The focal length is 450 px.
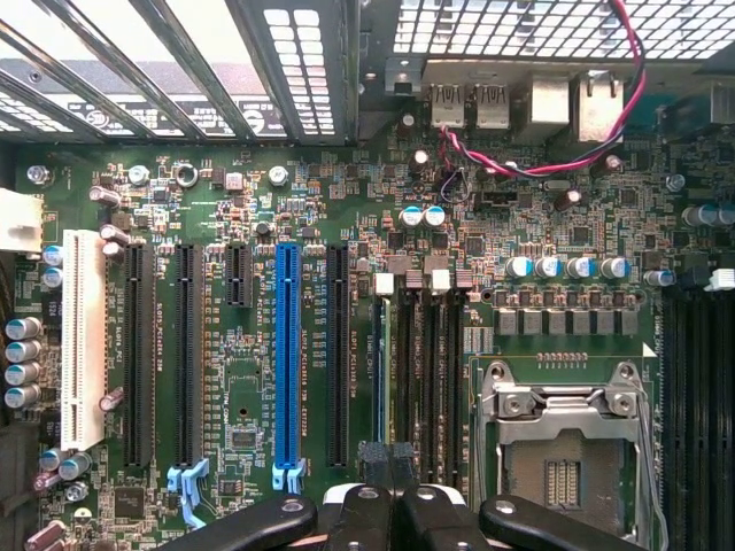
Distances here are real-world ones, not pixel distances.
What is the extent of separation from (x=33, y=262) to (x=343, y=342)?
136 mm

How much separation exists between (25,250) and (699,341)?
28.4 centimetres

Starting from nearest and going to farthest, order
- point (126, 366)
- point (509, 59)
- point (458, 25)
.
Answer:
point (458, 25)
point (509, 59)
point (126, 366)

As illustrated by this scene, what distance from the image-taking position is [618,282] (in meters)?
0.196

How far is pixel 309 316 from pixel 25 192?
13.1 cm

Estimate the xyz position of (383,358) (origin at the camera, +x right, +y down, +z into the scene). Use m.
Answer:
(0.006, 0.030, 0.173)

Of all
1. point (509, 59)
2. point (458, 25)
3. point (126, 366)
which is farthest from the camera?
point (126, 366)

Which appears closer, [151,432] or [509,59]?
[509,59]

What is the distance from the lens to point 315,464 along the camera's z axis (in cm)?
19.2

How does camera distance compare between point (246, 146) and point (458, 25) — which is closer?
point (458, 25)

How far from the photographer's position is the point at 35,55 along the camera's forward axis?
120 mm

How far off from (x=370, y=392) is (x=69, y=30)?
156mm

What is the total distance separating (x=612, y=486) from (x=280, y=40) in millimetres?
211

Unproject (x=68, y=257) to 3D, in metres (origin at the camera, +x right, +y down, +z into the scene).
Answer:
(-0.117, -0.009, 0.176)

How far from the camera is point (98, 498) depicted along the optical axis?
0.189m

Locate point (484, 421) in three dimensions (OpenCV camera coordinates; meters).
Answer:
(0.050, 0.060, 0.192)

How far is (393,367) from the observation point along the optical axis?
0.628 ft

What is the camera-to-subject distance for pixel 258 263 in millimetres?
193

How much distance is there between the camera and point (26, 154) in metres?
0.190

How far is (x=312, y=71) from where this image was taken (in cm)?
12.5

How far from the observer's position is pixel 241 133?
180mm

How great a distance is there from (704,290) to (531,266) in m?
0.071

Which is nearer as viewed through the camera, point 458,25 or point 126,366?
point 458,25
